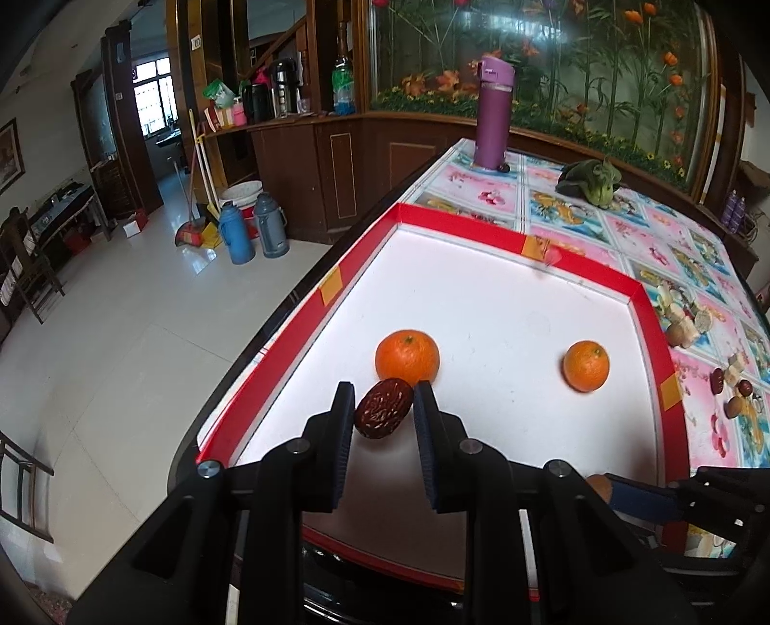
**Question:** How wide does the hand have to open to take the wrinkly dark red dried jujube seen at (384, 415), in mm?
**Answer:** Approximately 18mm.

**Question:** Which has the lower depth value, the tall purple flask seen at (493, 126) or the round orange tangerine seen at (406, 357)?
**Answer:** The round orange tangerine, it seems.

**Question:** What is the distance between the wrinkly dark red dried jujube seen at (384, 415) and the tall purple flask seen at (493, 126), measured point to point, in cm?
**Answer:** Close to 52.7cm.

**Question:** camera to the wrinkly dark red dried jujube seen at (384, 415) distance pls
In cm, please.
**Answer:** Approximately 11.5cm.

